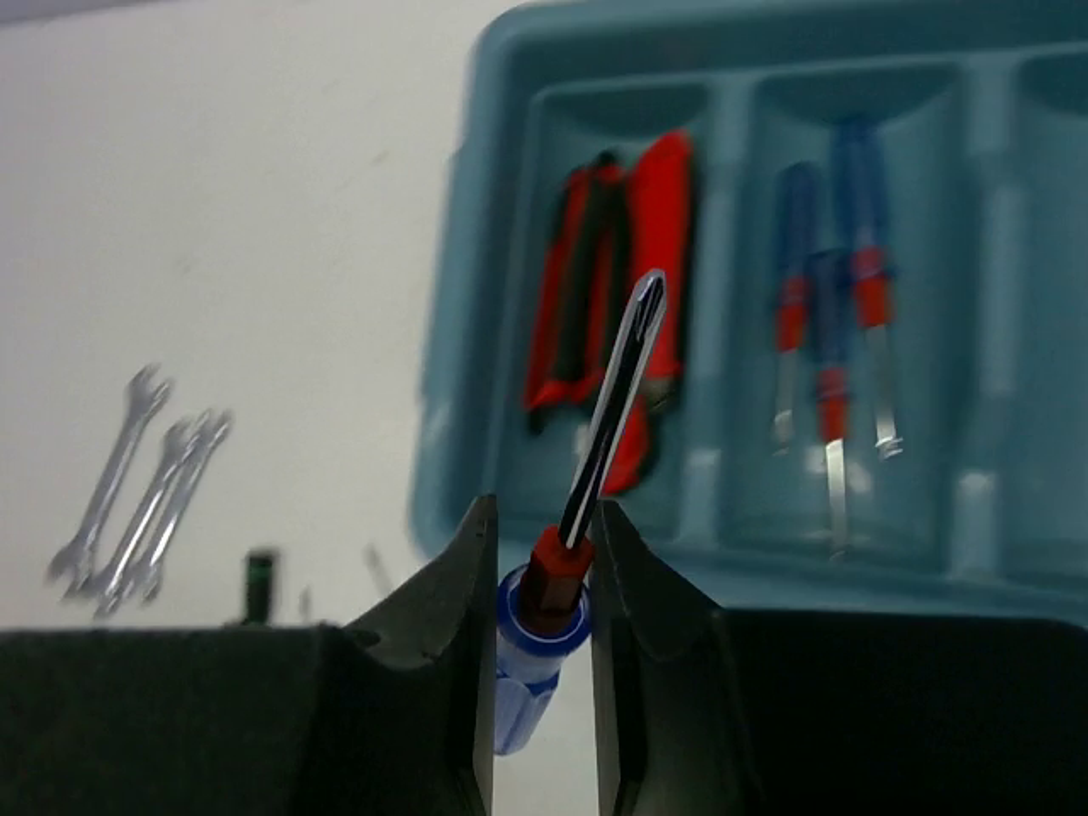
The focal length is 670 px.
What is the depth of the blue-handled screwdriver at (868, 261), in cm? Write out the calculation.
Real span ≈ 18.5 cm
Edges: (851, 120), (893, 454)
Apparent span = √((893 - 851)² + (454 - 120)²) = 337 px
Distance = focal length · real span / apparent span = 670 · 18.5 / 337 = 36.8 cm
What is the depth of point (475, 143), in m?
0.35
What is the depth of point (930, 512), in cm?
32.4
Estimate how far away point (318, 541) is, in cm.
44.3
